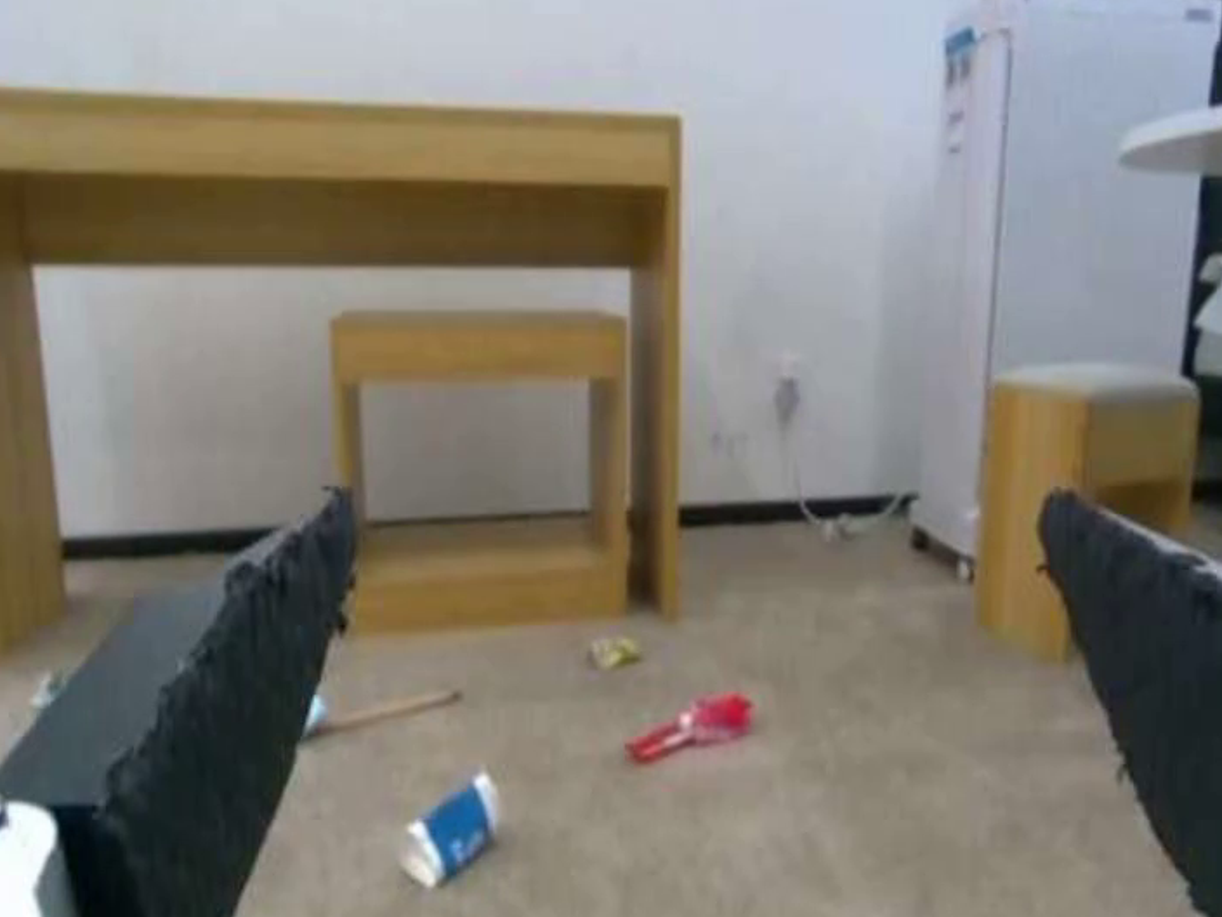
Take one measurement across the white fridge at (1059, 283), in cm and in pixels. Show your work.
Physical size ≈ 61.5 cm
Edges: (928, 268), (1187, 298)
Size in the image = √((1187 − 928)² + (298 − 268)²) = 261 px
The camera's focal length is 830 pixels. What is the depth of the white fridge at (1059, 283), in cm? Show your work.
Distance = focal length × physical size / size in the image = 830 × 61.5 / 261 = 195.6 cm
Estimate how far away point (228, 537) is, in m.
2.193
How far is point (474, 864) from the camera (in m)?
1.062
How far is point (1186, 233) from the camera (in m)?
1.986
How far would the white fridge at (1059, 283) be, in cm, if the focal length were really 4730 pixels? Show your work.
Distance = focal length × physical size / size in the image = 4730 × 61.5 / 261 = 1114.5 cm
